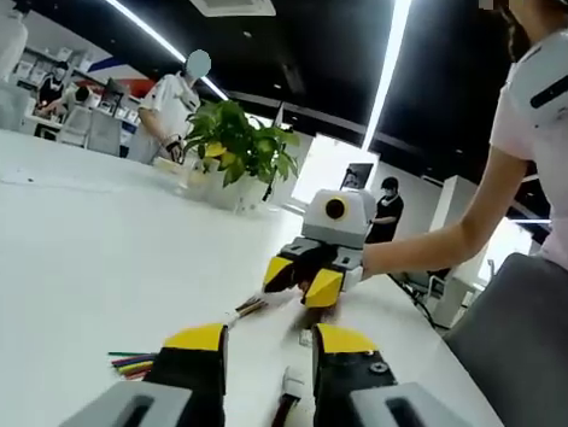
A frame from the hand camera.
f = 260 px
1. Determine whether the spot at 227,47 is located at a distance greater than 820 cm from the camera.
no
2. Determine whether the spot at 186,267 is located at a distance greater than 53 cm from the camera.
no
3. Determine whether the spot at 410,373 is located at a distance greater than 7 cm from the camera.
yes
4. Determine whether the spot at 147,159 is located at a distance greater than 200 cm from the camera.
no
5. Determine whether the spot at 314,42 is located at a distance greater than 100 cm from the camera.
yes
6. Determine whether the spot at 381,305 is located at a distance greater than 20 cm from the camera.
yes
